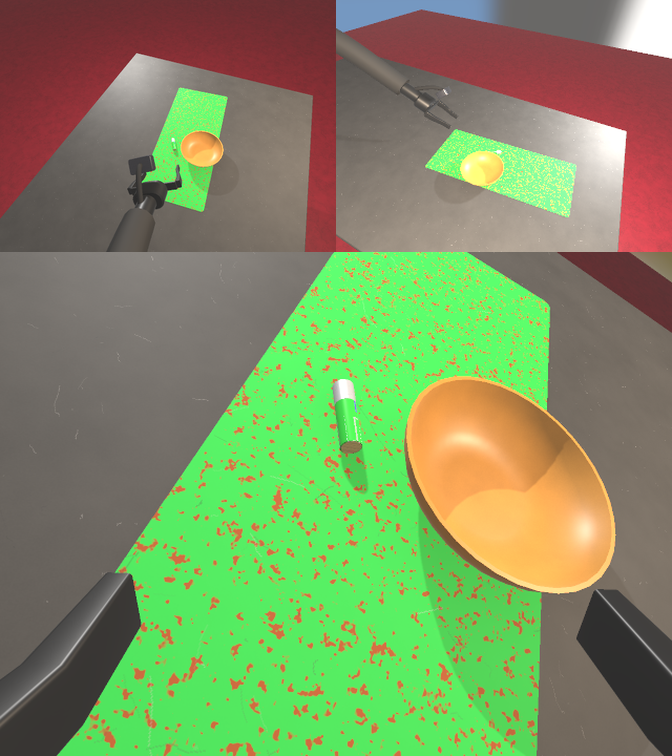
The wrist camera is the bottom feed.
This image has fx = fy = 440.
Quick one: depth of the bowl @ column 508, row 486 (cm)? 31.2 cm
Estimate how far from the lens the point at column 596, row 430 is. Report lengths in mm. 402 mm
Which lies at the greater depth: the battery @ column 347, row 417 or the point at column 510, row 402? The point at column 510, row 402
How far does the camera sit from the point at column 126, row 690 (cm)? 17.4 cm
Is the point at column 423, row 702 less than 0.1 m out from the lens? No
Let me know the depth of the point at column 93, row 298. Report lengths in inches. 10.3 in
